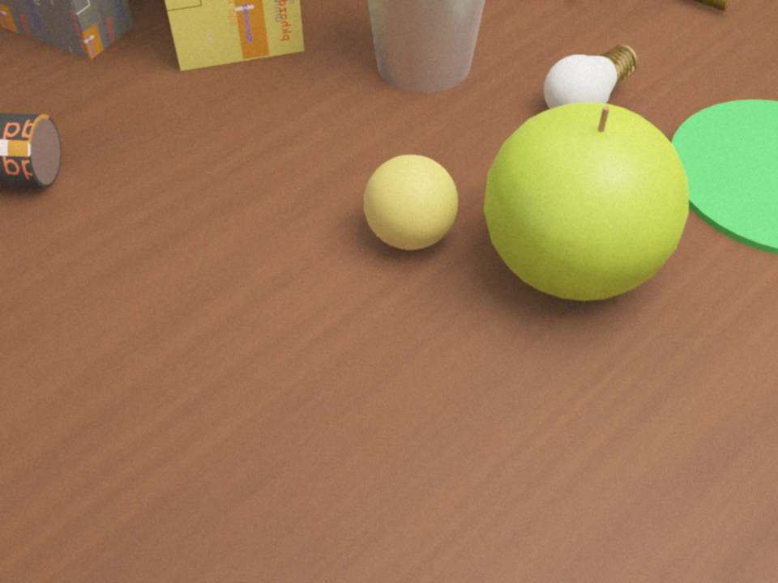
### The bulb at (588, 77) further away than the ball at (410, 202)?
Yes

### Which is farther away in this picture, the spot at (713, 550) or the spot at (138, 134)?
The spot at (138, 134)

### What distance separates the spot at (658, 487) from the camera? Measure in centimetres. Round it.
Approximately 30 cm

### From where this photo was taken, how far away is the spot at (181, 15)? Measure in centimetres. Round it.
Approximately 43 cm

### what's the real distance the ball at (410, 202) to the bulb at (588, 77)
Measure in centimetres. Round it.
Approximately 12 cm

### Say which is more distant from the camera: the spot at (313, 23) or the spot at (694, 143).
The spot at (313, 23)

